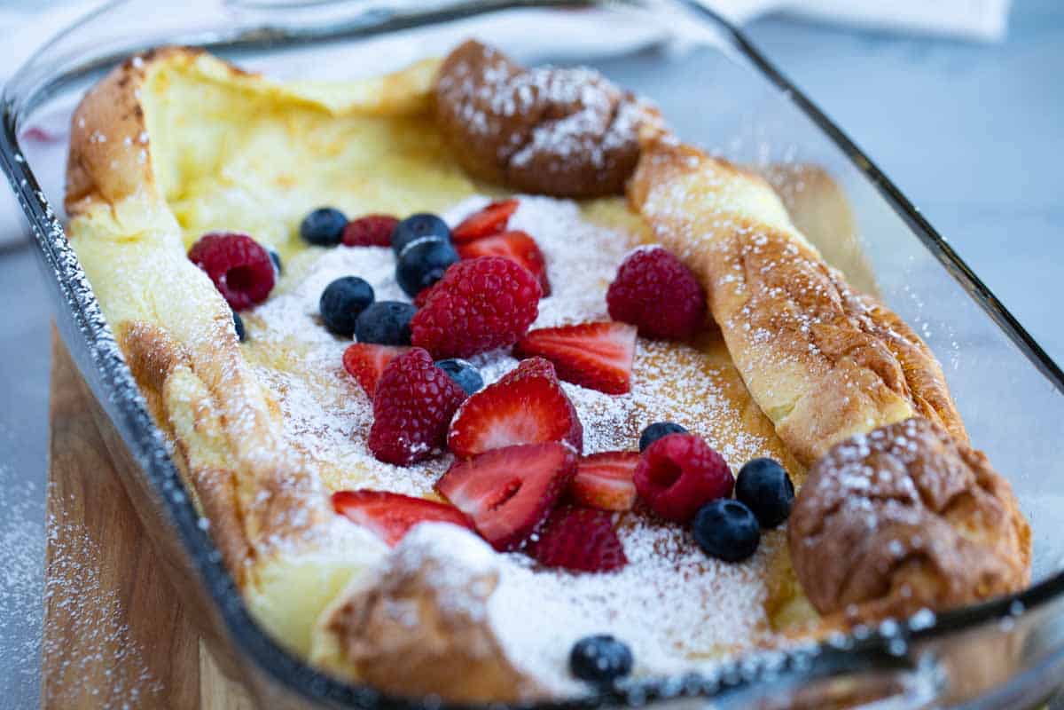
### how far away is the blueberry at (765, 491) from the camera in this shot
Roughly 375 millimetres

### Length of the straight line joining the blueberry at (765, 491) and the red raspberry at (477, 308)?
Roughly 82 millimetres

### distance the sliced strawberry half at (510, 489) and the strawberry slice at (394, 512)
Roughly 25 millimetres

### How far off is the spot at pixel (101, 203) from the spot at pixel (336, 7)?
Roughly 121 millimetres

